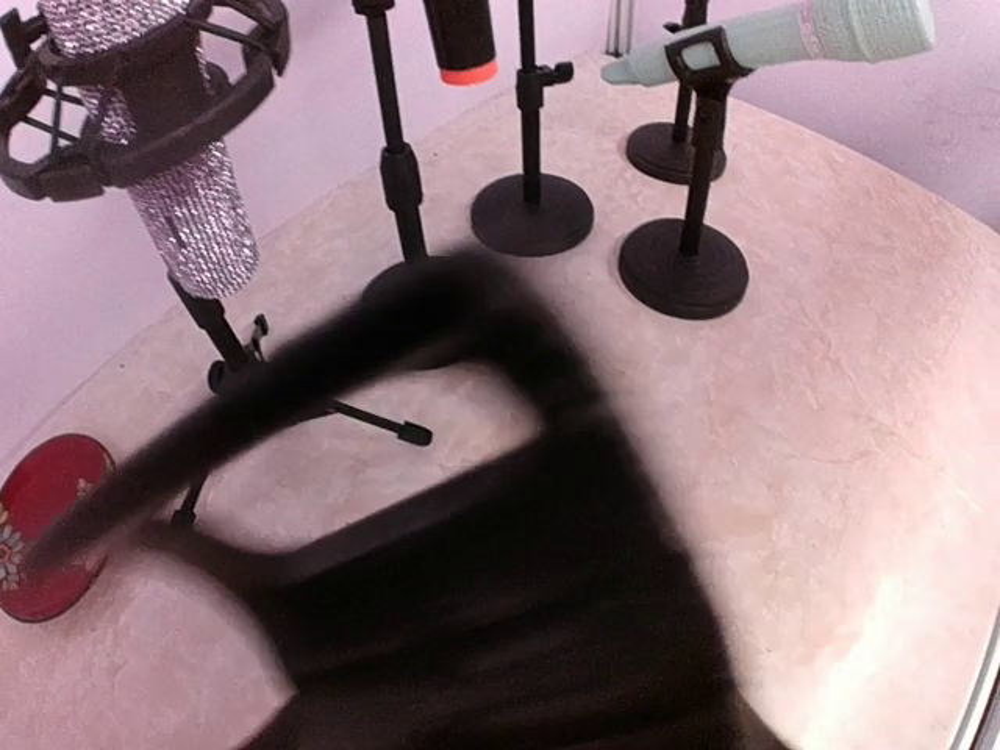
<question>Someone behind the camera has a finger on the orange microphone. Should I tell them to slide it left or right to reach the sparkly mic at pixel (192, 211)?</question>
<answer>left</answer>
<question>To push the orange microphone closer to the sparkly mic, which way in the camera image should the gripper shove it, right or left?</question>
<answer>left</answer>
<question>If the photo is trimmed a little at a time from the bottom, which of the sparkly mic or the orange microphone gets cut off first?</question>
<answer>the sparkly mic</answer>
<question>Picture a shutter sliding down over the image from the top. Which gets covered first: the sparkly mic or the orange microphone?</question>
<answer>the orange microphone</answer>
<question>Is it true that the sparkly mic is closer to the camera than the orange microphone?</question>
<answer>yes</answer>
